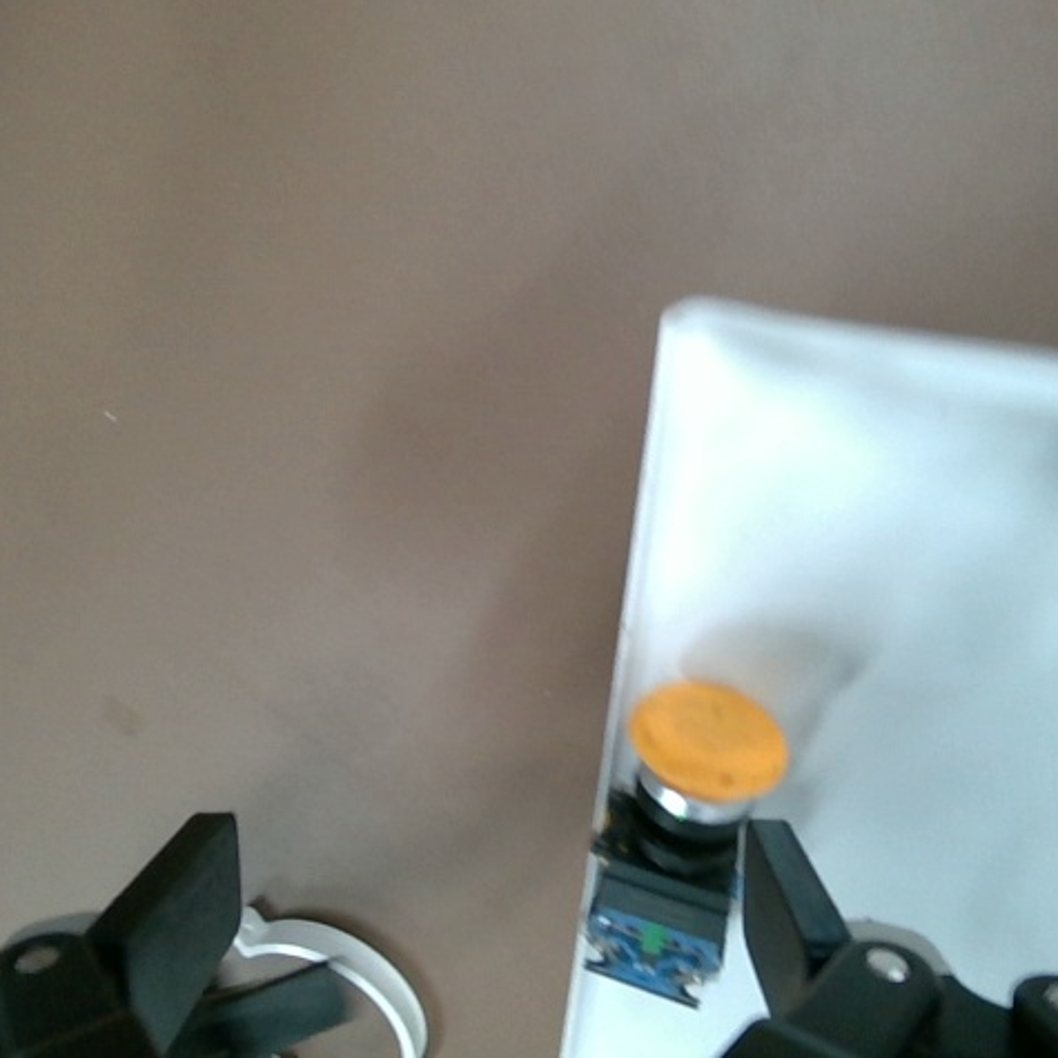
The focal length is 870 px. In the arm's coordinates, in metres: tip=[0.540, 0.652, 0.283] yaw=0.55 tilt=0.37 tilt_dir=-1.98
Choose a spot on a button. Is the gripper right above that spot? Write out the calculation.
Button: pixel (696, 825)
Where the gripper would land: (705, 468)
Gap right in the image ≈ 0.033 m
Gap up in the image ≈ -0.012 m
Image right, in the arm's axes = (cos(yaw), sin(yaw)) = (cos(0.55), sin(0.55)) = (0.853, 0.523)
Image up, in the arm's axes = (-sin(yaw), cos(yaw)) = (-0.523, 0.853)
Move = gap right × image right + gap up × image up = 0.033 × (0.853, 0.523) + (-0.012) × (-0.523, 0.853) = (0.034, 0.007) m
Goal = tip + move = (0.540, 0.652) + (0.034, 0.007) = (0.574, 0.659) m
Distance to move = √(0.034² + 0.007²) = 0.035 m
Lined up (within 0.02 m)? 0.035 ≥ 0.02, so no
